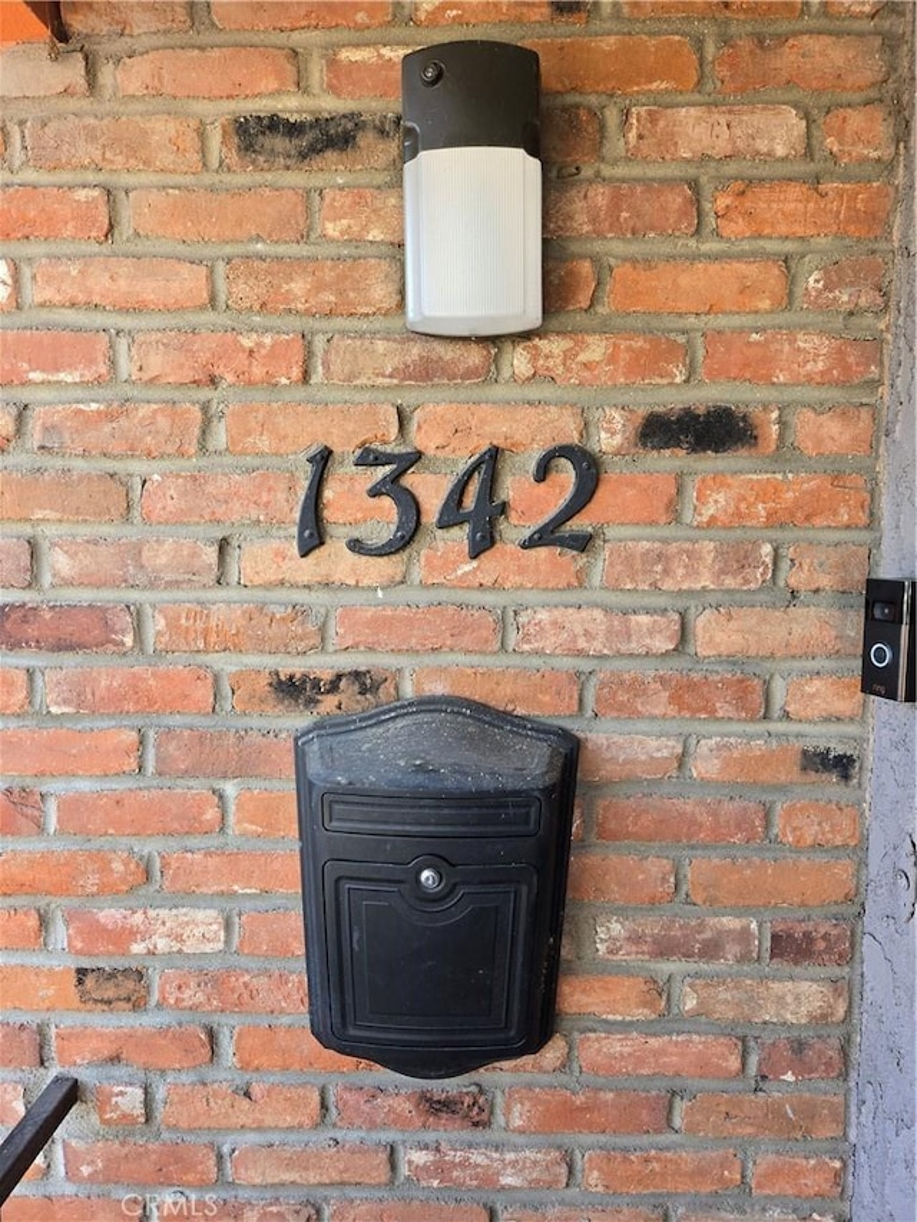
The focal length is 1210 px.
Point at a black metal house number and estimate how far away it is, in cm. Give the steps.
Position in the image: (457, 500)
Edge pixels: (300, 506), (592, 494)
Size in pixels = sqrt((592 - 300)^2 + (506 - 494)^2) = 292 px
Physical size: about 32.1 cm
Depth = focal length * physical size / size in pixels = 1210 * 32.1 / 292 = 133.0 cm
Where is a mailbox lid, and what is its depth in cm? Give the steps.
Position in the image: (434, 751)
Edge pixels: (297, 751), (575, 751)
Size in pixels = 575 - 297 = 278 px
Physical size: about 30.2 cm
Depth = focal length * physical size / size in pixels = 1210 * 30.2 / 278 = 131.4 cm
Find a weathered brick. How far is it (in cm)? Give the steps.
Position in the image: (207, 72)
Edge pixels: (115, 75), (297, 70)
Size in pixels = sqrt((297 - 115)^2 + (75 - 70)^2) = 182 px
Physical size: about 19.5 cm
Depth = focal length * physical size / size in pixels = 1210 * 19.5 / 182 = 129.6 cm
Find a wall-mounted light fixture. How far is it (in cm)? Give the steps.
Position in the image: (470, 189)
Edge pixels: (470, 43), (473, 333)
Size in pixels = sqrt((473 - 470)^2 + (333 - 43)^2) = 290 px
Physical size: about 29.3 cm
Depth = focal length * physical size / size in pixels = 1210 * 29.3 / 290 = 122.3 cm
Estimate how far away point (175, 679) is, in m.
1.36
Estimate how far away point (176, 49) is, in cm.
130.2
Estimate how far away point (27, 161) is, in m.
1.32
